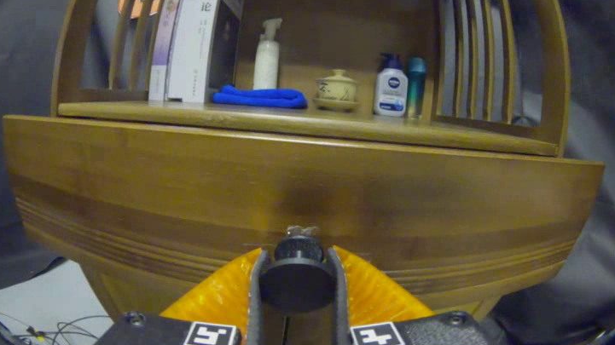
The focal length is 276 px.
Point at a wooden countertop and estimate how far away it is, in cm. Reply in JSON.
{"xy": [457, 132], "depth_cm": 19.9}
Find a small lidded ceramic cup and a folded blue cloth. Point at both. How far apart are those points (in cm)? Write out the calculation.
Small lidded ceramic cup: at (337, 90), depth ≈ 46.2 cm
Folded blue cloth: at (259, 97), depth ≈ 40.4 cm
Difference across the image ≈ 12.6 cm
Depth difference = 46.2 - 40.4 = 5.8 cm
Distance = √(difference across the image² + depth difference²) = √(12.6² + 5.8²) = 13.9 cm
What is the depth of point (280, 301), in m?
0.102
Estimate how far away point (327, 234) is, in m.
0.152
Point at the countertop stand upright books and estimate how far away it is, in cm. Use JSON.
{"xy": [197, 34], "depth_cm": 36.9}
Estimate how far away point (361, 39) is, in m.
0.523
